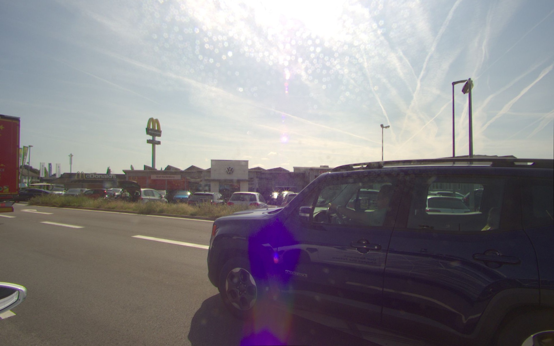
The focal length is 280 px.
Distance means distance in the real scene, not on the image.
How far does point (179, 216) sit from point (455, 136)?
1640 centimetres

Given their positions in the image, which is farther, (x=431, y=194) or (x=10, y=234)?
(x=10, y=234)

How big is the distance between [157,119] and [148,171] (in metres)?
19.8

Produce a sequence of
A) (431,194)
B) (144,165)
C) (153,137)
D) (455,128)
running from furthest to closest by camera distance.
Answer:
(153,137)
(144,165)
(455,128)
(431,194)

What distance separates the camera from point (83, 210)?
15451 mm

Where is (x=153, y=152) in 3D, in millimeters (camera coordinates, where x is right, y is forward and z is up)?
(-22554, 51534, 4526)

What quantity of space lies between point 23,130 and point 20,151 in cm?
83

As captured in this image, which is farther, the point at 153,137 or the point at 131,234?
the point at 153,137

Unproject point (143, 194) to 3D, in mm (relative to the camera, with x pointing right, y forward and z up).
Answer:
(-8582, 18218, -976)

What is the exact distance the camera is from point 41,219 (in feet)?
38.2

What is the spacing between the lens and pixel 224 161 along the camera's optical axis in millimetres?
33732

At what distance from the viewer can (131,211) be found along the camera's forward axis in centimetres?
1426

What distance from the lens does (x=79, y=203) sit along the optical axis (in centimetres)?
1721

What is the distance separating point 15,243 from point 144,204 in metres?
7.81

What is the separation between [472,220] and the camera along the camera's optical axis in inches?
130

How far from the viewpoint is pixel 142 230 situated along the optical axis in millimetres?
8780

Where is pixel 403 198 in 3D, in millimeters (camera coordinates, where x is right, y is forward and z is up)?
(1144, 2569, -178)

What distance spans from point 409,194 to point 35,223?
12.9 meters

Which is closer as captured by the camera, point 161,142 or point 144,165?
point 144,165

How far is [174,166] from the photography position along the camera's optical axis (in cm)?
3624

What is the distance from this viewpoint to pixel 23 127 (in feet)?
36.5

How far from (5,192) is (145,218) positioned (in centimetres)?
494

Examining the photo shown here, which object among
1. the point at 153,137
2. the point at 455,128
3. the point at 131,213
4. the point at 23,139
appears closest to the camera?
the point at 23,139
